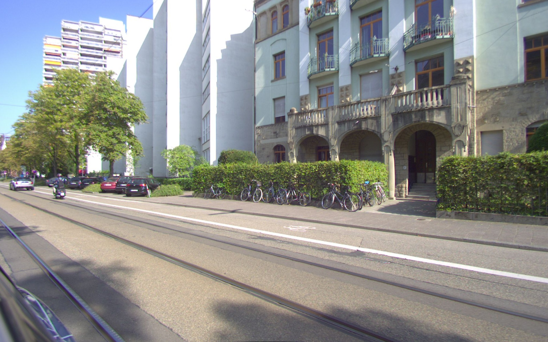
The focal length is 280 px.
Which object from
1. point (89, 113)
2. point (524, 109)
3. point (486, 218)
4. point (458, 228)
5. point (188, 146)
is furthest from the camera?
point (188, 146)

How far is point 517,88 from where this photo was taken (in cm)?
1253

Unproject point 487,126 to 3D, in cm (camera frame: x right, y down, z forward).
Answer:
(1014, -199, 1323)

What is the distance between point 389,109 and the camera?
14279 mm

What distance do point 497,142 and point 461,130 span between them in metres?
2.46

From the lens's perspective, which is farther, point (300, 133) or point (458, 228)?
point (300, 133)

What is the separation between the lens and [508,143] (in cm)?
1273

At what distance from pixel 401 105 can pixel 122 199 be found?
61.6 ft

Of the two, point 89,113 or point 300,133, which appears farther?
point 89,113

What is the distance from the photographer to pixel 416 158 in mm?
16347

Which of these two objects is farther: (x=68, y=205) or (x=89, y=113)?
(x=89, y=113)

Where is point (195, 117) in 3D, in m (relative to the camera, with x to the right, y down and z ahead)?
(-9.04, -6.23, 34.75)

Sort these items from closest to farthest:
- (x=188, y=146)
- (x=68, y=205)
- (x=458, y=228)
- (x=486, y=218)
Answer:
(x=458, y=228) < (x=486, y=218) < (x=68, y=205) < (x=188, y=146)

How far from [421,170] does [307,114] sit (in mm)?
7813

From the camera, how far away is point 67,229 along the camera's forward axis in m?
7.75

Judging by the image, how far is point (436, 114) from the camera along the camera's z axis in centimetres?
1283

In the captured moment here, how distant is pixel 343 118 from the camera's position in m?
16.0

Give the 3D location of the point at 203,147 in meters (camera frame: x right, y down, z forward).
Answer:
(-7.41, -2.42, 31.92)

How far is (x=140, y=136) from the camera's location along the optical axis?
145 ft

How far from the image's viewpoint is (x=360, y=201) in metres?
11.3

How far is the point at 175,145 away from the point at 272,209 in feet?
81.0

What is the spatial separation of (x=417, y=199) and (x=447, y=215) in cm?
541

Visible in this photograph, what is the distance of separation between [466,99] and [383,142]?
383 centimetres
